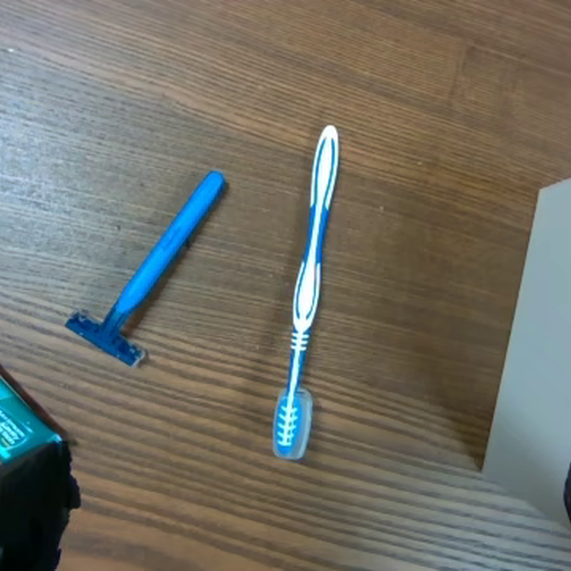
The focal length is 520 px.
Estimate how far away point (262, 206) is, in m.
0.294
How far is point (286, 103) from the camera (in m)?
0.298
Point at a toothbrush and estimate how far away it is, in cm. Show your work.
Position in the image: (292, 419)
Edges: (288, 459), (324, 128)
Size in the image = √((324 − 288)² + (459 − 128)²) = 333 px
Physical size ≈ 18.5 cm
Depth = focal length × physical size ÷ size in the image = 520 × 18.5 ÷ 333 = 28.9 cm
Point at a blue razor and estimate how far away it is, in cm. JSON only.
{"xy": [102, 333], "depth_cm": 26.4}
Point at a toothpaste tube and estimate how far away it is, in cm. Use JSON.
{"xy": [2, 419], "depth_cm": 25.3}
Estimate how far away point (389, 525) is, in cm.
30.2
